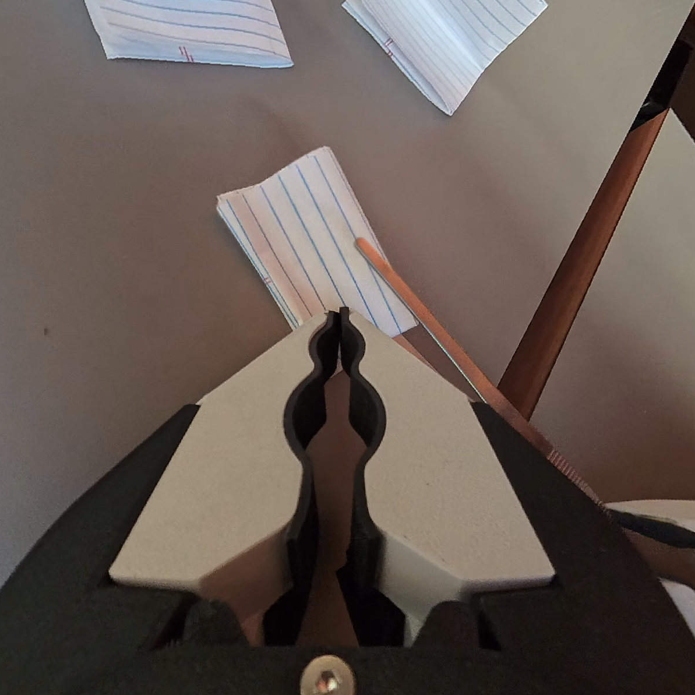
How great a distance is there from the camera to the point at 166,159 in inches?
5.60

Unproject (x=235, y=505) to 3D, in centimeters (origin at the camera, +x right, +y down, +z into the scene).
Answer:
(-1.8, 2.6, 7.4)

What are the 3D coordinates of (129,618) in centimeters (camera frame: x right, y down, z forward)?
(-2.8, 3.5, 5.9)

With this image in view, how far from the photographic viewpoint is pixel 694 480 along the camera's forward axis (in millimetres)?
239

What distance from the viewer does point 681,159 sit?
323 mm

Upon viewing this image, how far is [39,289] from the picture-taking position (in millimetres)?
117

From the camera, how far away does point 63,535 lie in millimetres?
69

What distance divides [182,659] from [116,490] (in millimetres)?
34

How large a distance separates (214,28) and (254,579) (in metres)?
0.17

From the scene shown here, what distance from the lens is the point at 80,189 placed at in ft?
0.42

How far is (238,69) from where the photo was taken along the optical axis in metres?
0.16

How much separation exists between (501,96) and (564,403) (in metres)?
0.15

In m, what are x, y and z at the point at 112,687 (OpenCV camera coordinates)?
(-0.025, 0.037, 0.049)

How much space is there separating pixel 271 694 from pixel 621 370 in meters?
0.23

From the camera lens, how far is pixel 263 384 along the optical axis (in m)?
0.10

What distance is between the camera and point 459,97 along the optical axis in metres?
0.22

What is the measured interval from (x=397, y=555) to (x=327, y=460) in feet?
0.26
